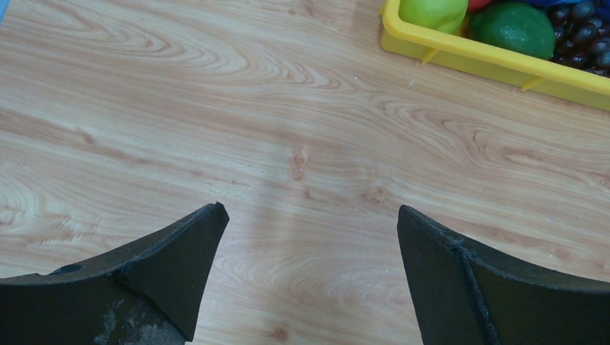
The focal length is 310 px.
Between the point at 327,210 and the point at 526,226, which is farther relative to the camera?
the point at 526,226

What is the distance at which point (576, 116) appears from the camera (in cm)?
37.3

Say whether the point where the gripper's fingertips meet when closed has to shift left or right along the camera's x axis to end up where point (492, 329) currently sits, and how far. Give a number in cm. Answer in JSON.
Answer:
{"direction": "right", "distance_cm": 4.4}

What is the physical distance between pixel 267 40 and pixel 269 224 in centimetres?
19.8

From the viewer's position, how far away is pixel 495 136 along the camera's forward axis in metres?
0.36

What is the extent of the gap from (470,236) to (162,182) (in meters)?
0.33

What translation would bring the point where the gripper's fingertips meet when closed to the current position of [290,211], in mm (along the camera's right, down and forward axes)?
(-20, 20, 171)

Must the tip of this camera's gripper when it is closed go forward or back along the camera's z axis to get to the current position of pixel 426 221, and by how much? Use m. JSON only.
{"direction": "back", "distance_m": 0.032}

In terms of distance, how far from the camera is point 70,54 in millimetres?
312

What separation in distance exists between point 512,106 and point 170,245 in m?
0.40

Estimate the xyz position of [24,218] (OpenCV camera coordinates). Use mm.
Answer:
(-270, 40, 290)

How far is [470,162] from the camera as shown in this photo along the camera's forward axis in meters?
0.35

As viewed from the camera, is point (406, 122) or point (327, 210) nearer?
point (327, 210)

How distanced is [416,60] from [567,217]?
254 millimetres

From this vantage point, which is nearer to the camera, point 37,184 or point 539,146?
point 37,184

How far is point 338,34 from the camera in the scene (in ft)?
1.14

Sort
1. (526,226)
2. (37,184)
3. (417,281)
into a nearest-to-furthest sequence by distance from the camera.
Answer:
(417,281) → (37,184) → (526,226)

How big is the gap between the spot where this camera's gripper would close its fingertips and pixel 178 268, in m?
0.07

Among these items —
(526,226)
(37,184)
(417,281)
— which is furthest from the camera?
(526,226)

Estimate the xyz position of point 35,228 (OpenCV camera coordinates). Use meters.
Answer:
(-0.260, 0.050, 0.290)

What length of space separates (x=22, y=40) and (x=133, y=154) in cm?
15.9

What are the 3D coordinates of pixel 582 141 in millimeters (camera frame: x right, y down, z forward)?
(327, -41, 370)

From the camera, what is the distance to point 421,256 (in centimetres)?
11.7

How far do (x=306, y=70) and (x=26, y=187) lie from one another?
11.72 inches

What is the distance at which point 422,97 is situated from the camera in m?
0.35

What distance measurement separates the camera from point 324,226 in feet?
1.06

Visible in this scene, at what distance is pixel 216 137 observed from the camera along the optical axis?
320 mm
